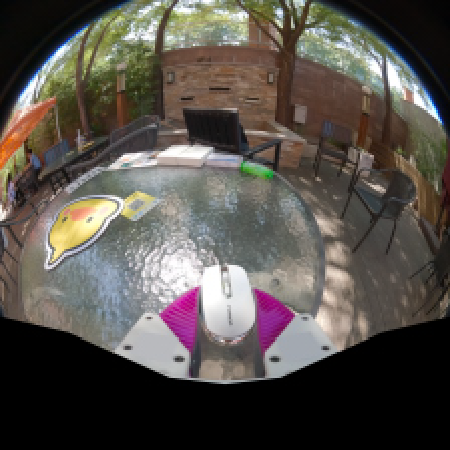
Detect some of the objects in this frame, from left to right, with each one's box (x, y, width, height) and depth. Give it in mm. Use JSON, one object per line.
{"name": "black metal chair", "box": [66, 121, 93, 58], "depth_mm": 807}
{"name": "black metal chair", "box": [110, 115, 51, 30], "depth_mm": 1613}
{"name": "yellow card", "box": [121, 191, 38, 30], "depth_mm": 346}
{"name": "white box", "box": [157, 145, 32, 20], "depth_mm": 489}
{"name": "white box", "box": [177, 145, 36, 22], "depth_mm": 489}
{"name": "black metal chair", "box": [183, 108, 98, 63], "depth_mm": 896}
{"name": "green plastic object", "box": [241, 161, 32, 18], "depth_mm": 462}
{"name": "black metal chair", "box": [313, 121, 43, 56], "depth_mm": 1940}

